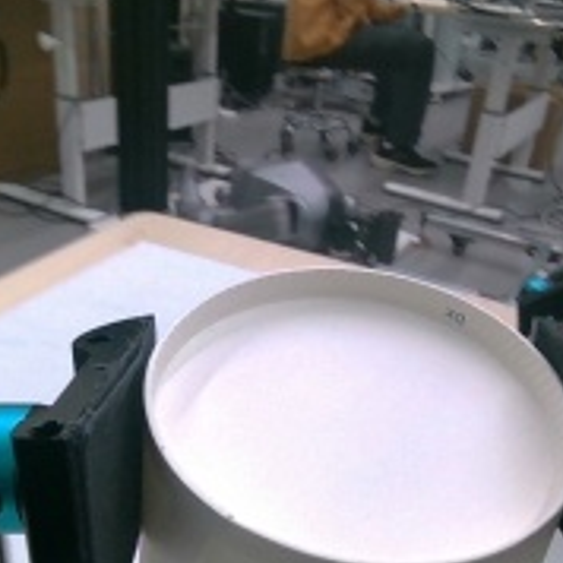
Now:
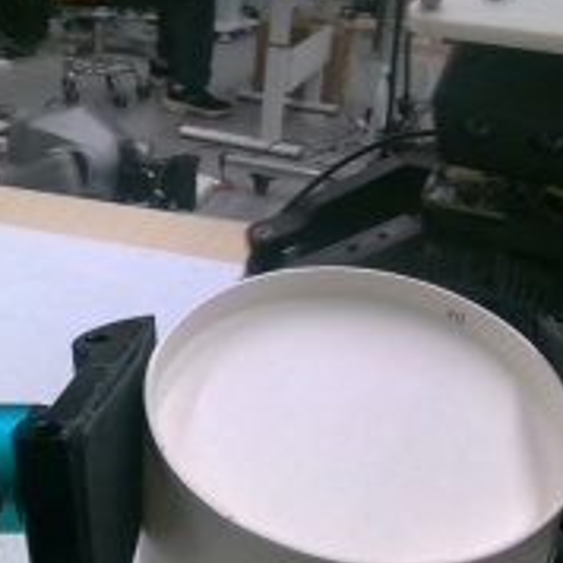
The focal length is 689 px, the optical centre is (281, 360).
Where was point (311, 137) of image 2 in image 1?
[515, 203]
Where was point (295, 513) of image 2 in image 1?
moved
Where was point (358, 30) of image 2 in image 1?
out of view
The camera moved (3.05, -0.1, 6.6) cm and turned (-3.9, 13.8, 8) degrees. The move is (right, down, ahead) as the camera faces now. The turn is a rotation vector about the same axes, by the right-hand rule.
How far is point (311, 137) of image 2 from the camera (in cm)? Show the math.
Match in image 1: (515, 203)
Lens distortion: small
With the camera's turn undone = (515, 203) rotated by (3.9, -13.8, -8) degrees = (318, 142)
Disparity in x = 318 - 311 = 7 px, too small to triangulate
Depth ≈ 287.2 cm
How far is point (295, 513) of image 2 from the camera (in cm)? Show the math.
Match in image 1: it moved, so can't triangulate
Depth ≈ 7.8 cm
